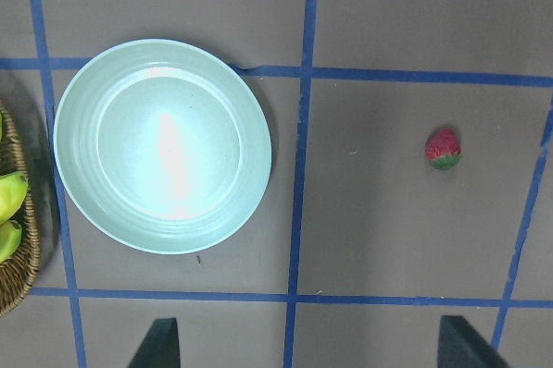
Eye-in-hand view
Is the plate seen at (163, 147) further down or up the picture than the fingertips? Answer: In the picture, the plate seen at (163, 147) appears further up.
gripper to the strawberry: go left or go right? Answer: Right, I think.
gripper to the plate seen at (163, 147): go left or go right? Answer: Left, I think.
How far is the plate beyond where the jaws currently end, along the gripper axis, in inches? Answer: It's 10.5in.
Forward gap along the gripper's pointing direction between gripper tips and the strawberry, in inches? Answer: 10.1in.
